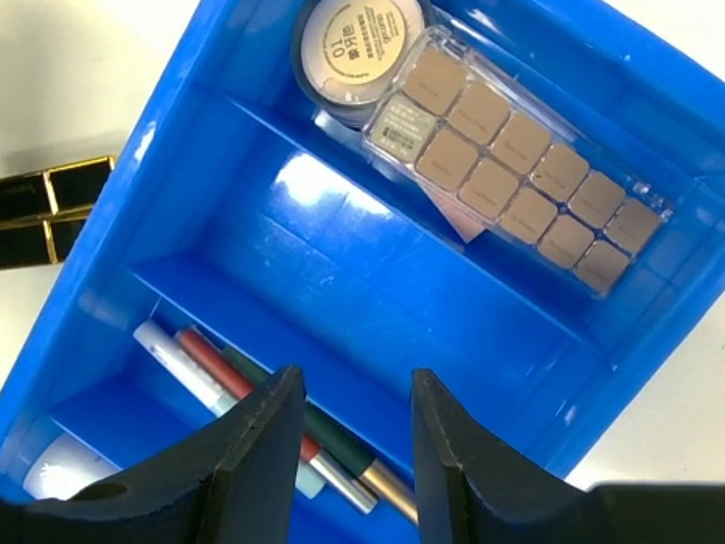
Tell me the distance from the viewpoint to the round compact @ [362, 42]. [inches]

That's 9.7 inches.

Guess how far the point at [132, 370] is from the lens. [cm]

The depth is 32.2 centimeters.

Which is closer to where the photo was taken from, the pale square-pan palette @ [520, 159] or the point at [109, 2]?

The closer one is the pale square-pan palette @ [520, 159].

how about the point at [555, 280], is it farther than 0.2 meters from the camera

yep

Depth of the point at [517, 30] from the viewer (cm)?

Depth: 22.7 centimeters.

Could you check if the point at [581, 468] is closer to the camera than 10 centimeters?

nope

